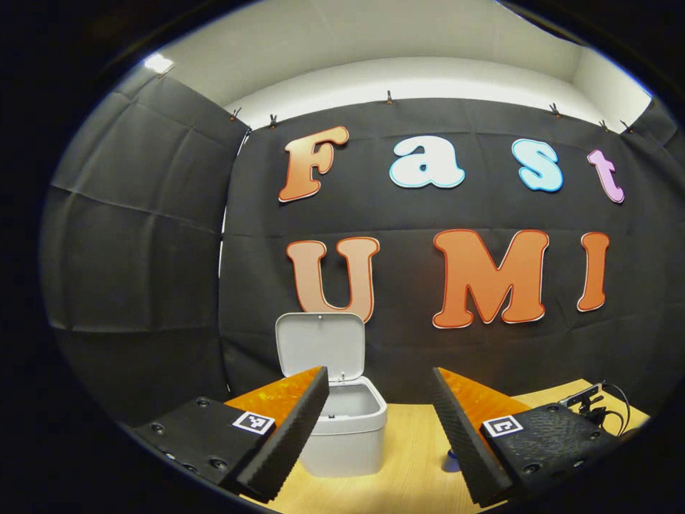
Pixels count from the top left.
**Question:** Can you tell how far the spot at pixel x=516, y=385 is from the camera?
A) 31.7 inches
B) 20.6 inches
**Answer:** B) 20.6 inches

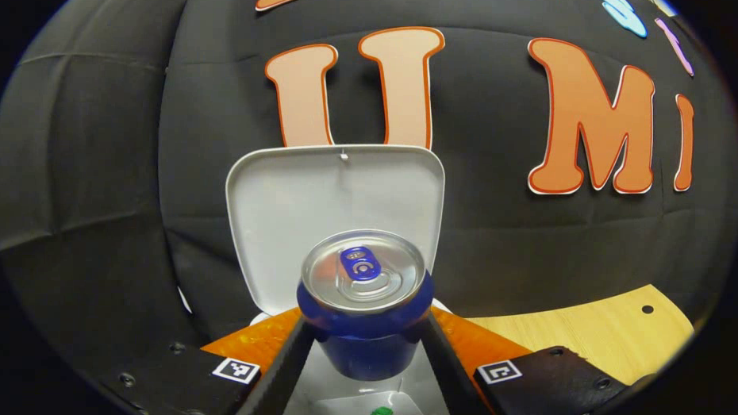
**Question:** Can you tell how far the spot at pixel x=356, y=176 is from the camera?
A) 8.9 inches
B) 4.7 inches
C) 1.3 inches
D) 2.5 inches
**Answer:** A) 8.9 inches

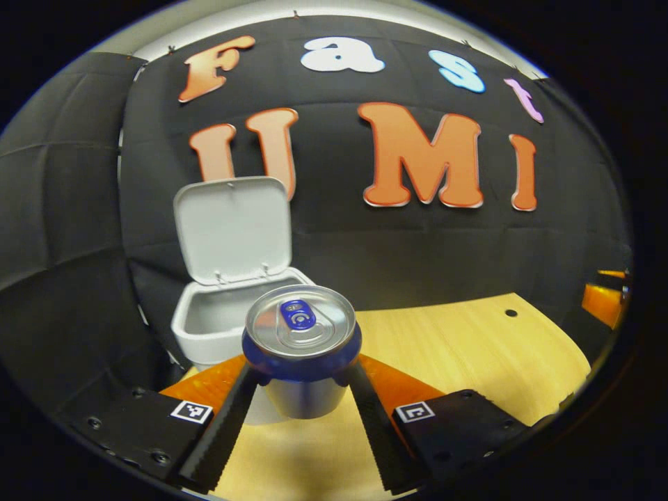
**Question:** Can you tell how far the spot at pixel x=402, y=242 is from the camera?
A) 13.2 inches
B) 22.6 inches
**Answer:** B) 22.6 inches

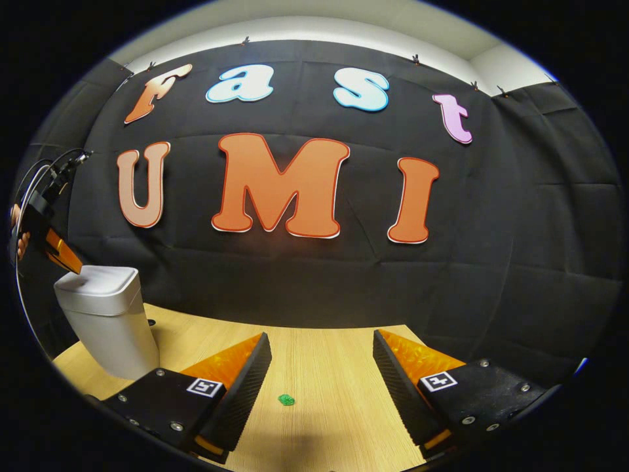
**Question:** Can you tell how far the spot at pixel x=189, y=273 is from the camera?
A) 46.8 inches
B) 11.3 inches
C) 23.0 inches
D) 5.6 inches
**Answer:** C) 23.0 inches

